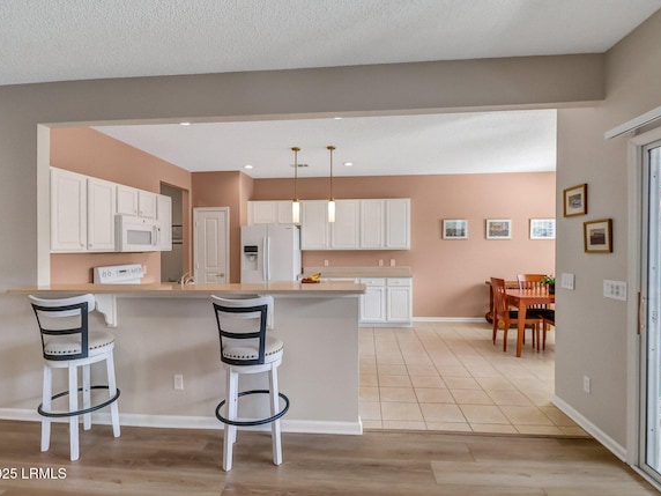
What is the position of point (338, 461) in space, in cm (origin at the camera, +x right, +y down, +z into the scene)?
(5, 137, 207)

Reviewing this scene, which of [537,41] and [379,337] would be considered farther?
[379,337]

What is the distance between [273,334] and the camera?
8.03 feet

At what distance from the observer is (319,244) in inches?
228

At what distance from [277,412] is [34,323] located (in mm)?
2127

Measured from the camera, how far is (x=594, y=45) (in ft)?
6.66

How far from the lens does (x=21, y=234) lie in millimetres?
2660

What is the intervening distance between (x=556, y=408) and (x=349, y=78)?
3.16m

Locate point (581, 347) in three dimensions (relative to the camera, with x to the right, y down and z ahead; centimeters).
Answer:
(192, 76, 237)

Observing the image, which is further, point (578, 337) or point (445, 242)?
point (445, 242)

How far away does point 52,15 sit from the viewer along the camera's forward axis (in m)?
1.84

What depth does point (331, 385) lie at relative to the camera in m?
2.40

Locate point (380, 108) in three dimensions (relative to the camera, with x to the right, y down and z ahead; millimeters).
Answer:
(371, -1011, 2312)

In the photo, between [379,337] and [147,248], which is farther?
[379,337]

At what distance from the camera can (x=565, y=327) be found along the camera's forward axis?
101 inches

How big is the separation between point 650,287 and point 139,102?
3.70m

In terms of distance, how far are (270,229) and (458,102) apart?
3650 millimetres

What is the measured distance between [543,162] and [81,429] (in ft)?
20.7

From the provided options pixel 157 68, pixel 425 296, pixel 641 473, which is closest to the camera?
pixel 641 473

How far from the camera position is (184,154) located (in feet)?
14.7

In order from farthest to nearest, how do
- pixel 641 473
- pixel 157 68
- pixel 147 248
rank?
pixel 147 248 > pixel 157 68 > pixel 641 473

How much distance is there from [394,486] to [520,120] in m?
3.42

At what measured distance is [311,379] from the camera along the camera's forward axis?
2415mm
